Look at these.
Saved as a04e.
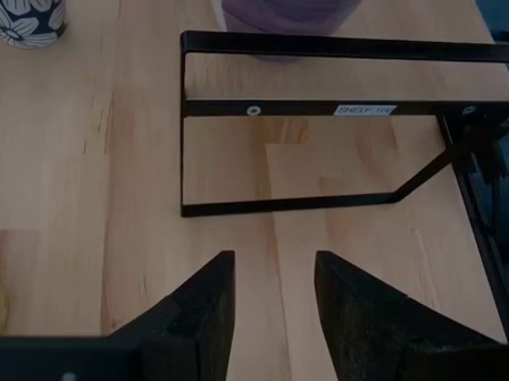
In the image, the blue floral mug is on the left.
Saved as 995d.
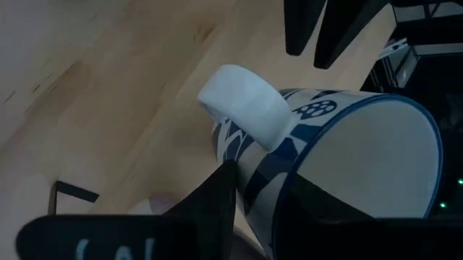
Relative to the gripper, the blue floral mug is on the right.
